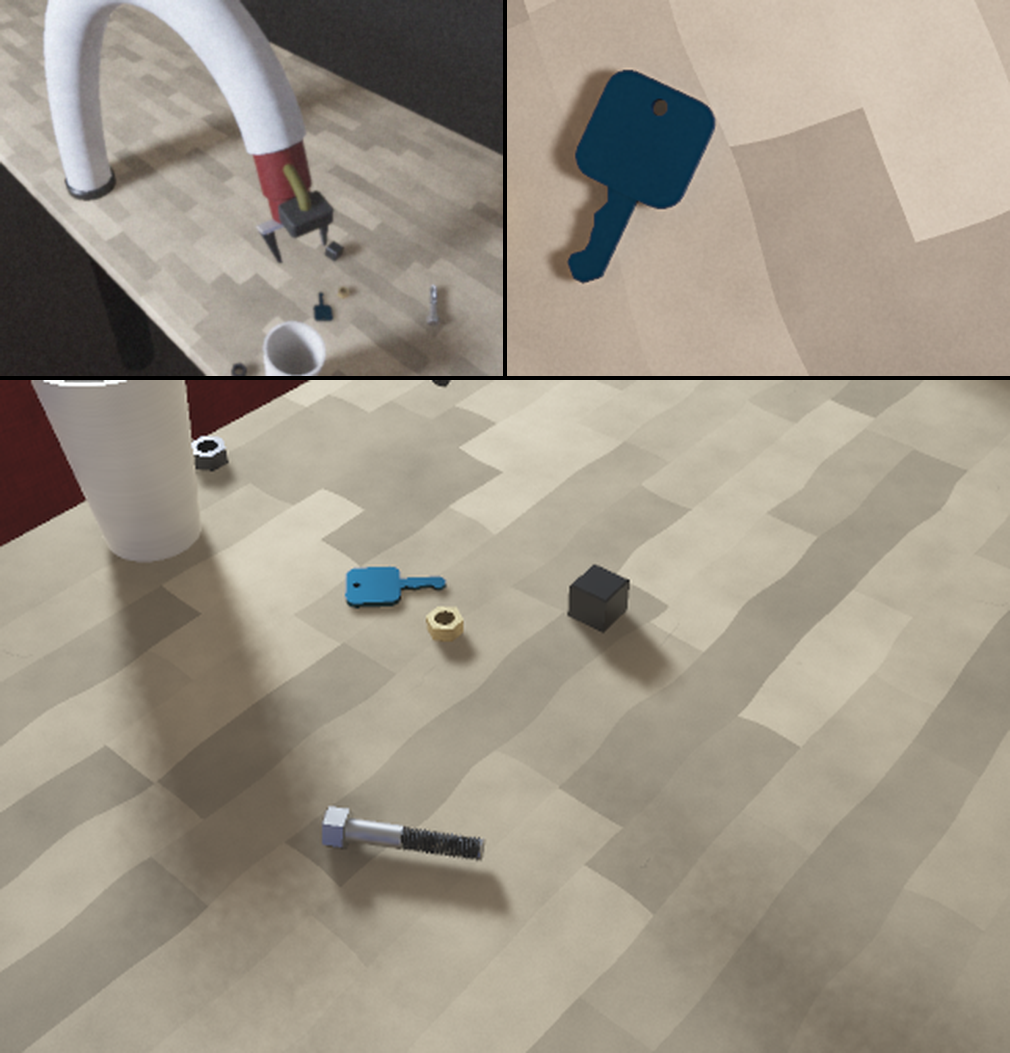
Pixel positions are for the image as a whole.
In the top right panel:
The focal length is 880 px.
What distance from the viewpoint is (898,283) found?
0.673 feet

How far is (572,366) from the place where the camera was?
0.212m

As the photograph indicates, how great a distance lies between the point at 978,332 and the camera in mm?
204

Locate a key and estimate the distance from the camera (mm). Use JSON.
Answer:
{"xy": [637, 158], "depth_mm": 207}

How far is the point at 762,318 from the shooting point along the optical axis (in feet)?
0.682

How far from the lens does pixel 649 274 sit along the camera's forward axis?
210 mm

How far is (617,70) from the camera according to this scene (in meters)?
0.211
